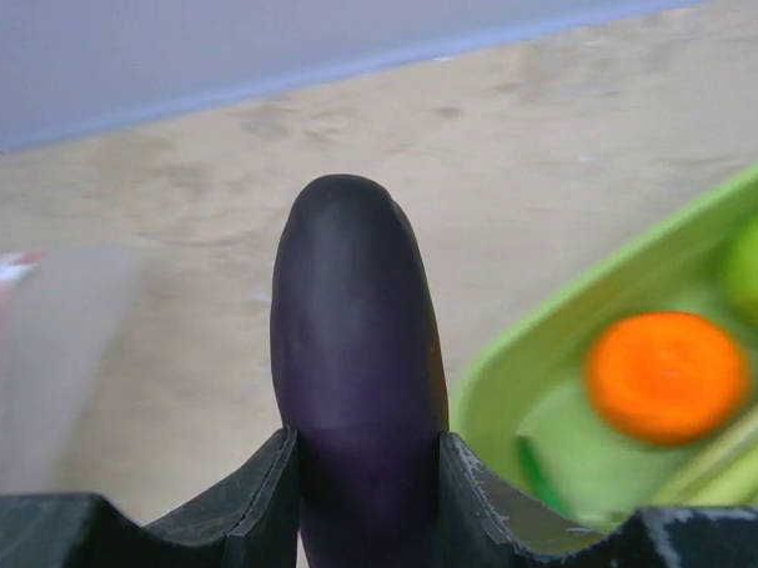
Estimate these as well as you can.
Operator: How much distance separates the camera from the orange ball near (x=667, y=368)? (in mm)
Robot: 297 millimeters, roughly.
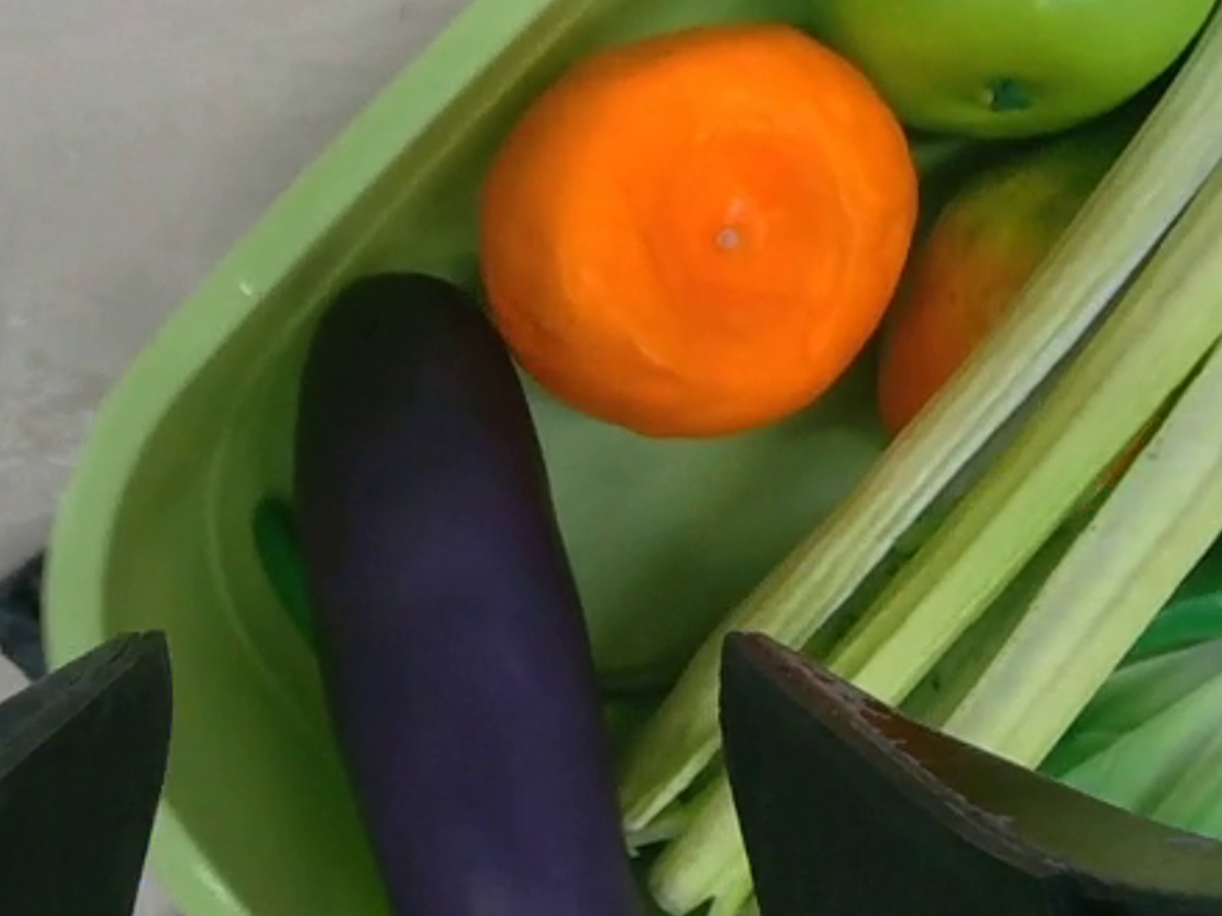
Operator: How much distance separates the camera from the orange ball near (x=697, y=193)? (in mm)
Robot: 211 millimeters, roughly.
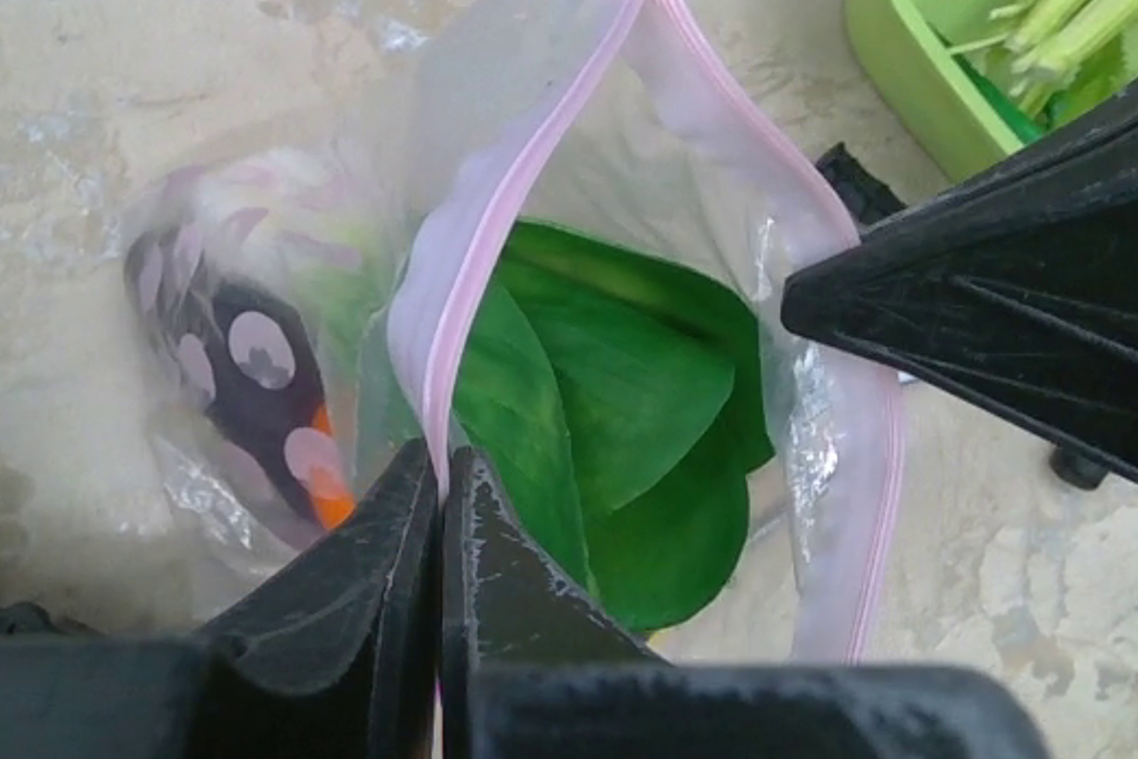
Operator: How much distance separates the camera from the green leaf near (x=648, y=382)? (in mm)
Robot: 225 millimeters, roughly.
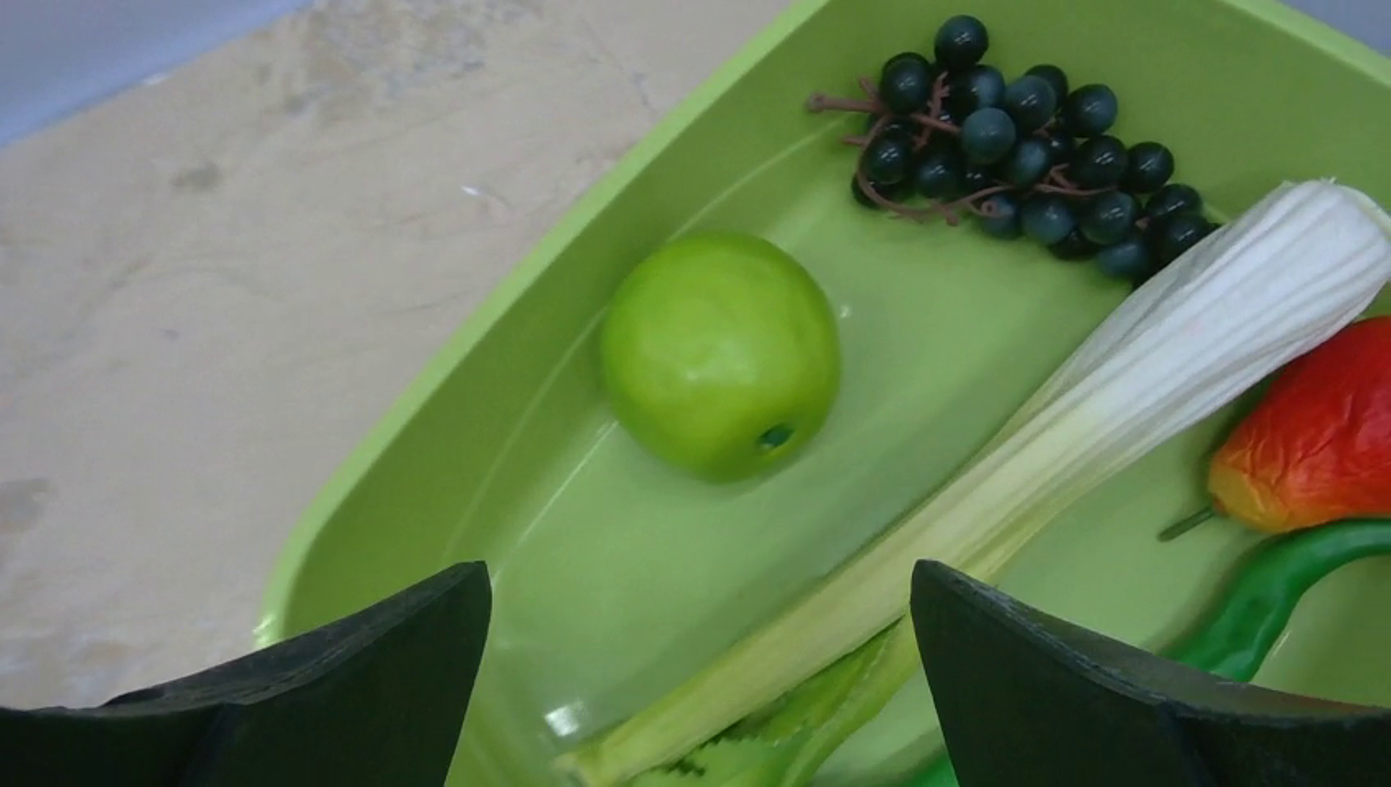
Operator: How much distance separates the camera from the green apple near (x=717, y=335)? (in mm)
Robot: 210 millimeters, roughly.
